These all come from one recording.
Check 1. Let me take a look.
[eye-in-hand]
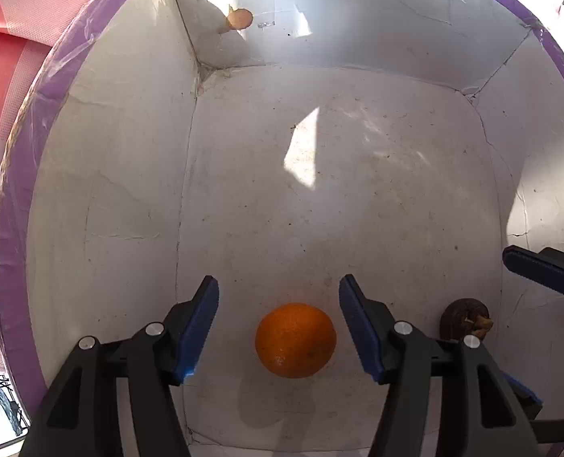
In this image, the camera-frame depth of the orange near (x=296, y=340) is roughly 10.2 cm.
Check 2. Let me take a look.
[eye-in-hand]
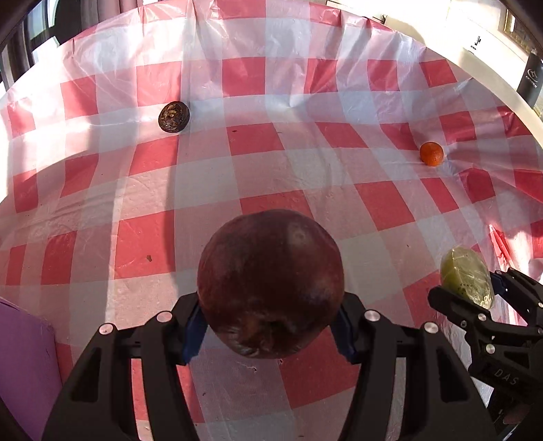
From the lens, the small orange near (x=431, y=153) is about 22.6 cm away.
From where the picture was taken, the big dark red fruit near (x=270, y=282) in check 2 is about 6.6 cm away.
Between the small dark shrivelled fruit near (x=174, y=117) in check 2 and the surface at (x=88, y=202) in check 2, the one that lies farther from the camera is the small dark shrivelled fruit near (x=174, y=117) in check 2.
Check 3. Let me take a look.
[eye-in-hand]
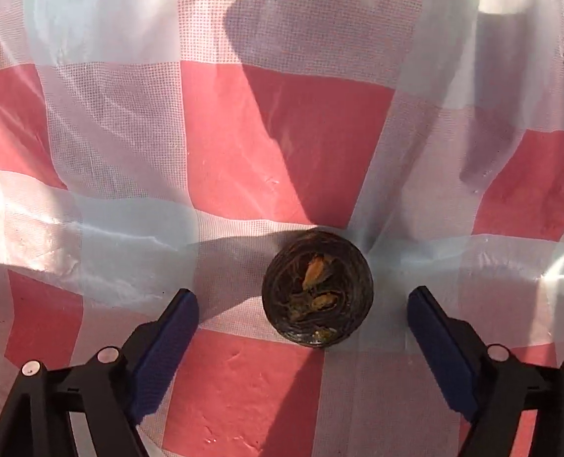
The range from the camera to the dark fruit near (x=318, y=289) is 11.2 cm.
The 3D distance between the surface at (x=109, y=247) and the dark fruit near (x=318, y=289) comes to 11.4 cm.
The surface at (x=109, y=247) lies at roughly 14.8 cm from the camera.
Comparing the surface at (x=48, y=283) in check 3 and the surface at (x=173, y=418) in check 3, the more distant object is the surface at (x=48, y=283) in check 3.
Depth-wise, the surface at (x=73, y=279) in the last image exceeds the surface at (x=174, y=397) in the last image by 2.8 cm.
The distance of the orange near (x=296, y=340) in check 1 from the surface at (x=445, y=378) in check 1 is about 6.5 cm.
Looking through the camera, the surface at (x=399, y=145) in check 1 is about 15.1 cm away.
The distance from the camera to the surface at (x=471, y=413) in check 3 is 5.7 cm.
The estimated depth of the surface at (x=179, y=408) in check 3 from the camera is 11.3 cm.
